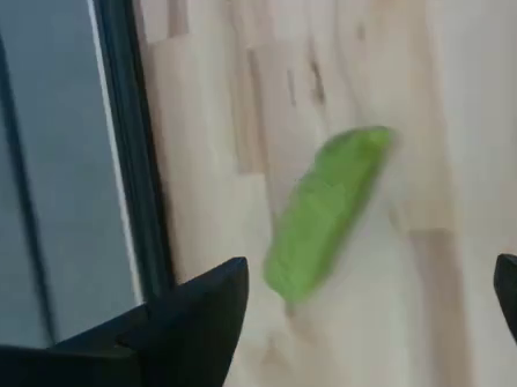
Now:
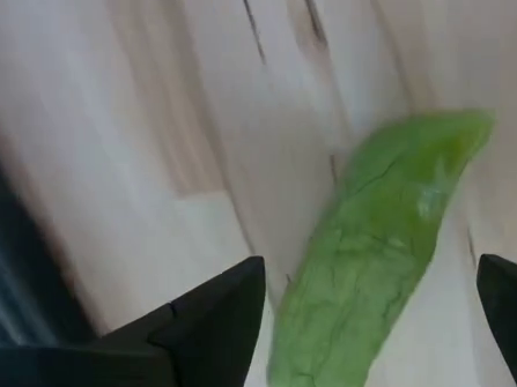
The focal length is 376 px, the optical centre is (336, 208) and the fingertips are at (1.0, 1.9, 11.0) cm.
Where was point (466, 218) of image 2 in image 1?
[392, 202]
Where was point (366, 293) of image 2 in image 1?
[317, 212]
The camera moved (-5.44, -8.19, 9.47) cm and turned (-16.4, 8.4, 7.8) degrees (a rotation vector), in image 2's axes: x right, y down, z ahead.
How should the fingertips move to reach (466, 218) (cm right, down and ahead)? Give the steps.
Same point in image 1: (392, 202)
Lens distortion: small
With the camera's turn undone = (392, 202) rotated by (16.4, -8.4, -7.8) degrees = (329, 87)
Disparity in x = 329 - 466 = -137 px
Pixels from centre = 329 - 336 = -7 px
Depth = (focal length * move right - pixels from centre * move ahead) / disparity = (376 * (-5.44) - (-7) * 9.47) / (-137) = (-2045.44 - (-66.29)) / (-137) = -1979.15 / (-137) = 14.4 cm
Right of the camera = (x - centre x) * depth / focal length = (466 - 336) * 14.4 / 376 = 5.0 cm
Down from the camera = (y - centre y) * depth / focal length = (218 - 208) * 14.4 / 376 = 0.4 cm
Offset = (right, down, depth) - fingertips = (5.0, 0.4, 14.4) - (1.0, 1.9, 11.0) = (4.0, -1.5, 3.4) cm
Would closing now pinch that exact spot? no
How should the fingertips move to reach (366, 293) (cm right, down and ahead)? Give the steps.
Same point in image 1: (317, 212)
Lens distortion: small
With the camera's turn undone = (317, 212) rotated by (16.4, -8.4, -7.8) degrees = (252, 108)
Disparity in y = 108 - 293 = -185 px
Pixels from centre = 108 - 208 = -100 px
Depth = (focal length * move down - pixels from centre * move ahead) / disparity = (376 * (-8.19) - (-100) * 9.47) / (-185) = (-3079.44 - (-947)) / (-185) = -2132.44 / (-185) = 11.5 cm
Right of the camera = (x - centre x) * depth / focal length = (366 - 336) * 11.5 / 376 = 0.9 cm
Down from the camera = (y - centre y) * depth / focal length = (293 - 208) * 11.5 / 376 = 2.6 cm
Offset = (right, down, depth) - fingertips = (0.9, 2.6, 11.5) - (1.0, 1.9, 11.0) = (-0.1, 0.7, 0.5) cm
Would closing now pinch that exact spot? yes
